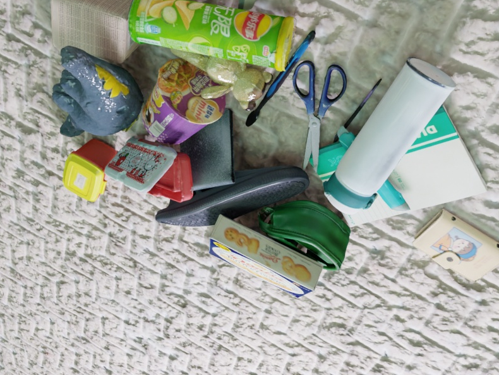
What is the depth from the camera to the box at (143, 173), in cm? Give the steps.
Edges: (104, 169), (193, 194)
Actual size across the view ≈ 14.6 cm
Size in pixels = √((193 - 104)² + (194 - 169)²) = 92 px
Focal length ≈ 580 px
Depth = focal length × actual size / size in pixels = 580 × 14.6 / 92 = 92.0 cm
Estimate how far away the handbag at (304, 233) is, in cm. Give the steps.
Edges: (260, 212), (344, 258)
Actual size across the view ≈ 15.3 cm
Size in pixels = √((344 - 260)² + (258 - 212)²) = 96 px
Depth = focal length × actual size / size in pixels = 580 × 15.3 / 96 = 92.4 cm
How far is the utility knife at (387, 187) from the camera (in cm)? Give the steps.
Edges: (338, 130), (404, 212)
Actual size across the view ≈ 15.1 cm
Size in pixels = √((404 - 338)² + (212 - 130)²) = 105 px
Depth = focal length × actual size / size in pixels = 580 × 15.1 / 105 = 83.4 cm
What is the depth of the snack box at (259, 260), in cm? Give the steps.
Edges: (211, 231), (316, 284)
Actual size across the view ≈ 19.7 cm
Size in pixels = √((316 - 211)² + (284 - 231)²) = 118 px
Depth = focal length × actual size / size in pixels = 580 × 19.7 / 118 = 96.8 cm
